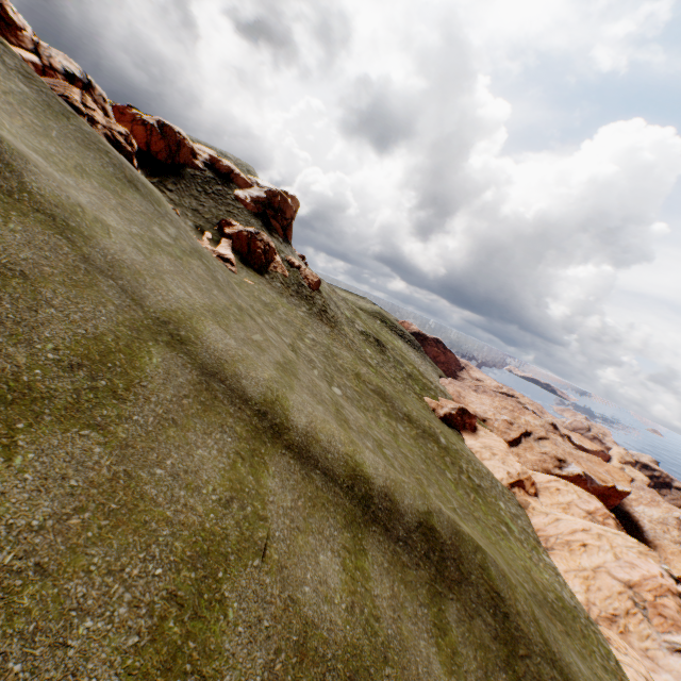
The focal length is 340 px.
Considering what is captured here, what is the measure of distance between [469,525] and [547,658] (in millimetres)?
8263

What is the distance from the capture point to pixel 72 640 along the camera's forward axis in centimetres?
326

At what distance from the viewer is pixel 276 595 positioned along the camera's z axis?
5.34m

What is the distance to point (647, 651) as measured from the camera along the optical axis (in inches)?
846

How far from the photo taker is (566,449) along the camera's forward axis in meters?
67.8

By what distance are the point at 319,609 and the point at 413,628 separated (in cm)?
339

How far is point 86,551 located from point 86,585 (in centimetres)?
35

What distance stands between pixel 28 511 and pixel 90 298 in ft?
13.6

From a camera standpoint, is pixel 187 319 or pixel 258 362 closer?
pixel 187 319

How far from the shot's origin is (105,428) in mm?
5117

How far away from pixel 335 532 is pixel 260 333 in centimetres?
985

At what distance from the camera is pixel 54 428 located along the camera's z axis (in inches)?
178

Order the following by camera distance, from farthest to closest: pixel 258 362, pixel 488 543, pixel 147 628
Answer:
pixel 488 543
pixel 258 362
pixel 147 628

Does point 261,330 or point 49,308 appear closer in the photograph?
point 49,308

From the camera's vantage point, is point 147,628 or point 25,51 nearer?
point 147,628

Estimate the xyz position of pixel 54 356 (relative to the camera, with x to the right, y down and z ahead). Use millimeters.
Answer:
(-4310, 249, 5137)

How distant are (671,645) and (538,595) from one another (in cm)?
1185

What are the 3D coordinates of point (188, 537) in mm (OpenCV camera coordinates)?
(-2183, 2842, 4902)

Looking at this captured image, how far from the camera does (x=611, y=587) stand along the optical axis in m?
24.8

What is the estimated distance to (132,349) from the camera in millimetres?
6465

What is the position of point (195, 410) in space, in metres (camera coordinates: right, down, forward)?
(-2.95, 1.41, 6.91)

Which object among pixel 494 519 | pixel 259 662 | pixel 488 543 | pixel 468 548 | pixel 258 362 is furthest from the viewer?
pixel 494 519

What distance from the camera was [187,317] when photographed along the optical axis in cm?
925
